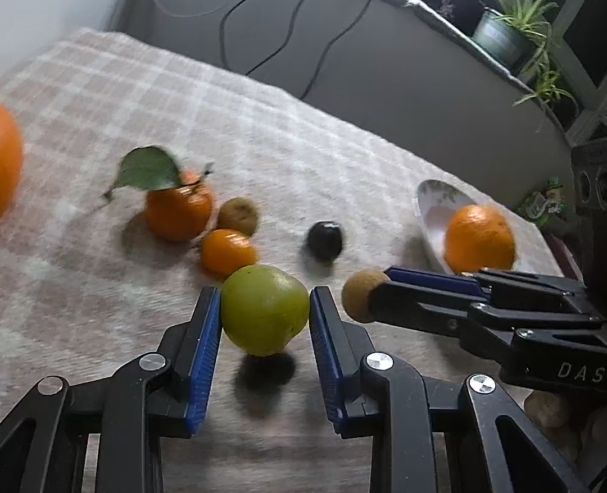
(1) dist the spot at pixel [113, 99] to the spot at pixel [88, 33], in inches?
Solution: 5.4 inches
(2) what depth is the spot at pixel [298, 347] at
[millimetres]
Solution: 174 millimetres
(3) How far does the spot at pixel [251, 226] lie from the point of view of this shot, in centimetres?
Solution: 19.3 centimetres
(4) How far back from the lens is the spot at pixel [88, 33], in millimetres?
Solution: 256 millimetres
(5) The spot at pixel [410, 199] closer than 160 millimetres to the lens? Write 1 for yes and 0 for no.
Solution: 0
